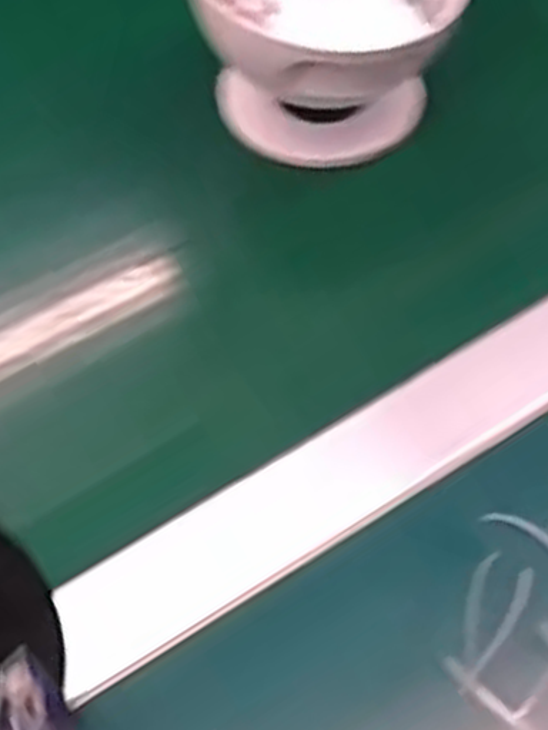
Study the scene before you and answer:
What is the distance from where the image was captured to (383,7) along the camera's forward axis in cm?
48.5

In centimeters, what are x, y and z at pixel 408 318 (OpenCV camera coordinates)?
(11.6, -3.8, 95.7)

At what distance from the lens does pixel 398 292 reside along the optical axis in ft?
3.103

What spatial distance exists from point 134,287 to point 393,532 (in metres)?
0.161

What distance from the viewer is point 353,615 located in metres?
0.381

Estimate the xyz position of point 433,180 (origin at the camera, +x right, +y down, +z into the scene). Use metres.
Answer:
(0.124, -0.142, 0.876)

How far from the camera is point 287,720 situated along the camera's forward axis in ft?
1.183

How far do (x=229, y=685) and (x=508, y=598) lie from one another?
10.5 cm

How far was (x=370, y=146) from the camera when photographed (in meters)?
0.531

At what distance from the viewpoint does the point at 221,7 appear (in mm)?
471

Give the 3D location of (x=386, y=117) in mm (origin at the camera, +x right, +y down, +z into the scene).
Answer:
(52, -115, 527)

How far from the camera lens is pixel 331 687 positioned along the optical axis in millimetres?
366

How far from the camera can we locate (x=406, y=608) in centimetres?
38.4

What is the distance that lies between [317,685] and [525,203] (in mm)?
555

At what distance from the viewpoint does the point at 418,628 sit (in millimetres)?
380

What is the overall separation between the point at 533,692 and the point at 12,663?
0.577ft

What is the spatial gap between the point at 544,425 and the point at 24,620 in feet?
0.714
